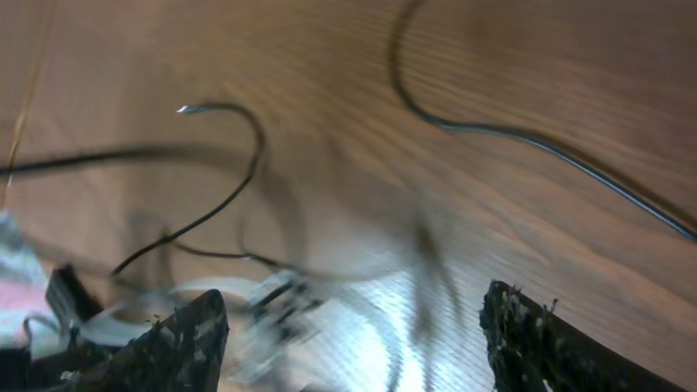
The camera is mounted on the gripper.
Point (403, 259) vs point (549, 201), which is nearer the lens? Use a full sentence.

Between point (403, 259) and point (549, 201), the lens is nearest to point (549, 201).

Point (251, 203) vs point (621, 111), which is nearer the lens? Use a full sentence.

Between point (251, 203) and point (621, 111), the lens is nearest to point (621, 111).

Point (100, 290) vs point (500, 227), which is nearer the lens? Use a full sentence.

Between point (100, 290) and point (500, 227), the lens is nearest to point (500, 227).

